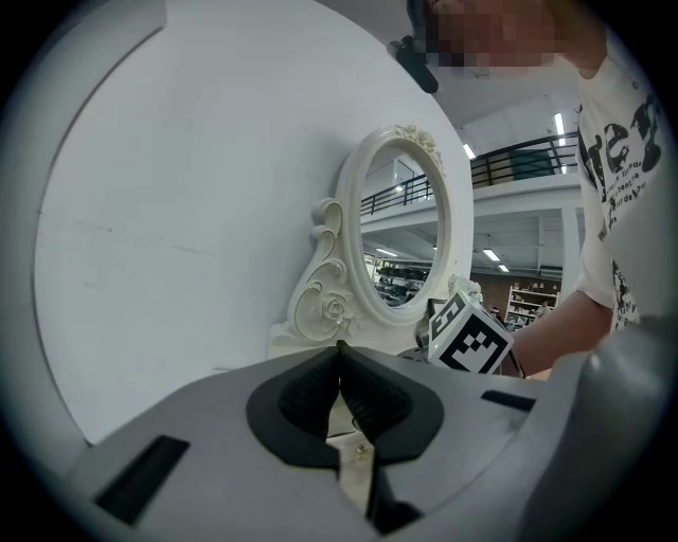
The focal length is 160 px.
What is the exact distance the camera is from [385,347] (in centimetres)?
45.8

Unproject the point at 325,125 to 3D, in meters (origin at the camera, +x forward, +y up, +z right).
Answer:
(0.350, 0.396, -0.037)

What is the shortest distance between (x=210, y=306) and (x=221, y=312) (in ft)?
0.10

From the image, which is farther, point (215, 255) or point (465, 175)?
point (465, 175)

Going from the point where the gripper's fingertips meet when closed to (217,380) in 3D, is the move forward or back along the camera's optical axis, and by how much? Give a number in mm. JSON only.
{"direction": "back", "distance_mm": 54}

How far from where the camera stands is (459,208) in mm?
677

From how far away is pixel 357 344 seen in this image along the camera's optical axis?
0.41 m

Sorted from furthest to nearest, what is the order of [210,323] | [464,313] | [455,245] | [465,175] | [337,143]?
1. [465,175]
2. [455,245]
3. [337,143]
4. [210,323]
5. [464,313]

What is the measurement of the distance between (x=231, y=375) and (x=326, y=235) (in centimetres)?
30.0

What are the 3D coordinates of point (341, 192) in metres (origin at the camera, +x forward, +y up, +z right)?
(0.348, 0.180, 0.005)

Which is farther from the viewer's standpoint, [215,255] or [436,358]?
[215,255]

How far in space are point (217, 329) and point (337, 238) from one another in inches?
13.30

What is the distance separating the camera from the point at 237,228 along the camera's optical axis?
0.30 metres

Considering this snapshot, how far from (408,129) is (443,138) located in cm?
43.7

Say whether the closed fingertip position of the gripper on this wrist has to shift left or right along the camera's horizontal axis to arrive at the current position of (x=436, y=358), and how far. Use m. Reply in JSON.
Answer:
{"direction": "right", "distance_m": 0.079}

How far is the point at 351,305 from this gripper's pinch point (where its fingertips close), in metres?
0.28

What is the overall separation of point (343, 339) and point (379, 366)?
328 mm

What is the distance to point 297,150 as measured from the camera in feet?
1.09

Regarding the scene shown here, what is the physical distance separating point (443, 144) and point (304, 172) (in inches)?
30.81

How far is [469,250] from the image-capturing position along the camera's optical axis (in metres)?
0.79

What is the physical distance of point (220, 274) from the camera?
0.29 m

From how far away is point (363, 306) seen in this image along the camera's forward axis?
400 millimetres

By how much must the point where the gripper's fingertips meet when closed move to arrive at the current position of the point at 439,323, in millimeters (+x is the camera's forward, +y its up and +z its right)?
(49, -7, 105)

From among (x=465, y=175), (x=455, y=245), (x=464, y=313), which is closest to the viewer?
(x=464, y=313)

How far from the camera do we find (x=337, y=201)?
12.77 inches

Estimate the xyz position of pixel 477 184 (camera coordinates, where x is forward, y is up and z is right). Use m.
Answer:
(2.344, 1.676, 2.704)
